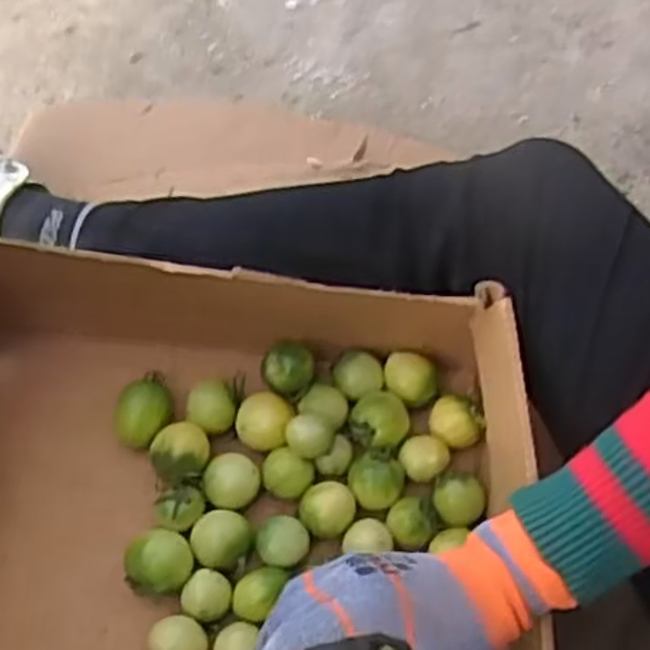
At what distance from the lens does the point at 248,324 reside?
1.923 feet

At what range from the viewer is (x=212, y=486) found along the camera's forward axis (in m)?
0.557

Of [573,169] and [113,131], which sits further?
[113,131]

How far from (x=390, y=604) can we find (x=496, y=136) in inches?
21.45

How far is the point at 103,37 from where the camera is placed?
0.933 metres

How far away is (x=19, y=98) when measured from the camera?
0.912 m

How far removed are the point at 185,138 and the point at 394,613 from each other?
18.91 inches

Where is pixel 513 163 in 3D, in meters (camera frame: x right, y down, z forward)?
(0.118, -0.101, 0.564)

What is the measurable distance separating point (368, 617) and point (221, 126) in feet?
1.585

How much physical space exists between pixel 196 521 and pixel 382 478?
114 mm

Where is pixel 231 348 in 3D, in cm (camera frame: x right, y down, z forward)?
(-6.1, 1.6, 61.5)

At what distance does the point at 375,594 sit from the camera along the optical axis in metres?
0.398

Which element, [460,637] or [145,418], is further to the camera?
[145,418]

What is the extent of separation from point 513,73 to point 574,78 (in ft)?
0.195

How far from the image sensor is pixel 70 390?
23.36 inches

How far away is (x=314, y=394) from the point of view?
23.03 inches

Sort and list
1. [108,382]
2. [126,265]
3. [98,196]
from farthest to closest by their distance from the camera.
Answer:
1. [98,196]
2. [108,382]
3. [126,265]

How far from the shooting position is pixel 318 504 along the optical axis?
552 mm

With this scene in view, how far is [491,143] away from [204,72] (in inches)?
11.58

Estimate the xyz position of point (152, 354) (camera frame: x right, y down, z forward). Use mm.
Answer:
(-112, 19, 609)

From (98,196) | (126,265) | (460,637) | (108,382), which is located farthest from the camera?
(98,196)

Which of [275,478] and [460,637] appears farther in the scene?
[275,478]

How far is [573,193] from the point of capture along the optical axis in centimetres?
54.4
